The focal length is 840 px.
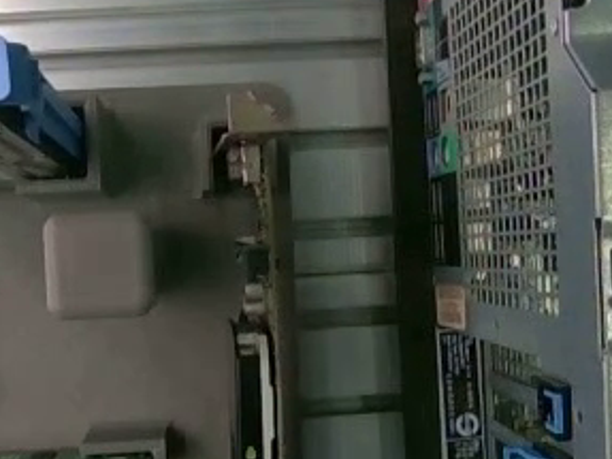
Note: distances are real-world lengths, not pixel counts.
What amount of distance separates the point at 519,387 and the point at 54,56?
0.24m

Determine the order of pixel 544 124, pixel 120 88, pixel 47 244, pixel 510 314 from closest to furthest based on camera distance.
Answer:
pixel 47 244, pixel 544 124, pixel 510 314, pixel 120 88

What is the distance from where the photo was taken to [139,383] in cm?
36.2

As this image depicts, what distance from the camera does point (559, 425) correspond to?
23.6 cm

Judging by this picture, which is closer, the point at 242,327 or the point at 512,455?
the point at 512,455

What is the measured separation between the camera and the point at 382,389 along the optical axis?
1.246 feet

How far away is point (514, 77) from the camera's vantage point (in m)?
0.27

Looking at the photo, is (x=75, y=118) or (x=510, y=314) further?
(x=75, y=118)

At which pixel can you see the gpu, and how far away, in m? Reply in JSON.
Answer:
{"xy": [259, 425], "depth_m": 0.291}

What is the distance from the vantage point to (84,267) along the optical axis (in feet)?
0.73

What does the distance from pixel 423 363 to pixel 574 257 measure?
0.477 ft

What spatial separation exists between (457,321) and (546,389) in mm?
96

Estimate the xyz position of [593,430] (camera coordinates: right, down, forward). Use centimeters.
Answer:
(7.5, 5.3, 22.2)

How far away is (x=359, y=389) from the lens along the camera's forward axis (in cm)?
37.9

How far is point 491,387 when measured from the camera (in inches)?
14.21

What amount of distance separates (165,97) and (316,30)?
7.4 cm

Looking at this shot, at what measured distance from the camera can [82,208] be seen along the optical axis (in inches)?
14.13

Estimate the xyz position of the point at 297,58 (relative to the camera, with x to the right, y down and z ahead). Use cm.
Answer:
(-0.4, -7.5, 38.0)
